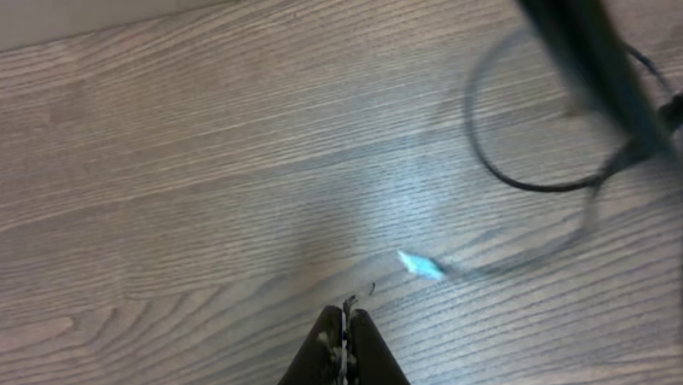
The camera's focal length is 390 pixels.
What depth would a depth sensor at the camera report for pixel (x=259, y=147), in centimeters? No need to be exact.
35

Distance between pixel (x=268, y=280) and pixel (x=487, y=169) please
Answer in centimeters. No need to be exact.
21

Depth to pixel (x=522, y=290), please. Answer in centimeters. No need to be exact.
32

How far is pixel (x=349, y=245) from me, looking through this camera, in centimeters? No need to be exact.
33

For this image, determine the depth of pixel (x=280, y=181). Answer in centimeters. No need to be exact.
34

